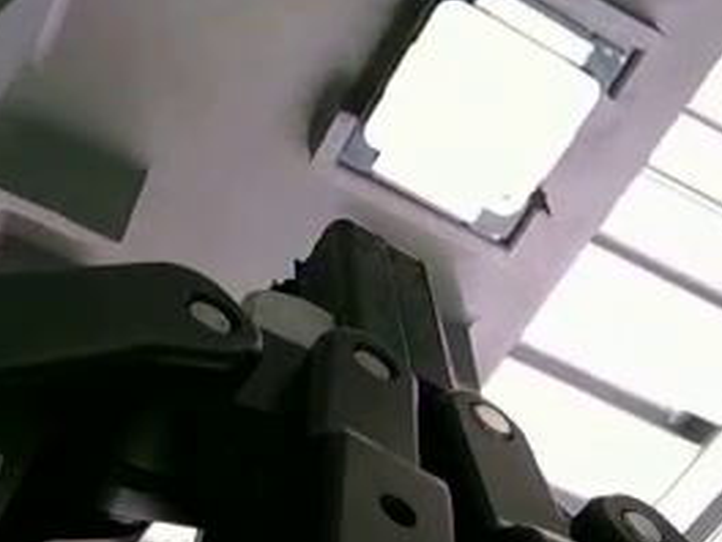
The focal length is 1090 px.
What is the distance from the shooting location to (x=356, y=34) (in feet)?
0.849

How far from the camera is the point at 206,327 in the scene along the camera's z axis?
11.8cm

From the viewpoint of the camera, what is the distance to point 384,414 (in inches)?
4.52

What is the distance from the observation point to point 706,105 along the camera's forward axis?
0.275 meters

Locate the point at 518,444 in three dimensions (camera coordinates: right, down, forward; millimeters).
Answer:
(18, 21, 128)

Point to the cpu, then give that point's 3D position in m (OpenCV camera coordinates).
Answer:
[477,119], at (0.026, -0.034, 0.253)

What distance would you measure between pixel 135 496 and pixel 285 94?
16.7 cm

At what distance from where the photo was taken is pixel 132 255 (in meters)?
0.283

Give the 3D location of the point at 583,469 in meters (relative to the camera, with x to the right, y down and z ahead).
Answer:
(0.067, 0.060, 0.328)

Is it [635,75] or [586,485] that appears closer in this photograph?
[635,75]

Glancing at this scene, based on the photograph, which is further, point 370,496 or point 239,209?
point 239,209

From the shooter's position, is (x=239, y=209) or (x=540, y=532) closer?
(x=540, y=532)

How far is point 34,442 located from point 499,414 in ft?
0.189

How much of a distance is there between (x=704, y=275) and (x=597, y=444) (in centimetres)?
6.0

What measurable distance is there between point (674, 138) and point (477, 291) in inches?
2.43

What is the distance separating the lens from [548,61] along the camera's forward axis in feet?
0.811

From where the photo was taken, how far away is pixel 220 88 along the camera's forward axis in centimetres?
26.4

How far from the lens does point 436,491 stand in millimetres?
100
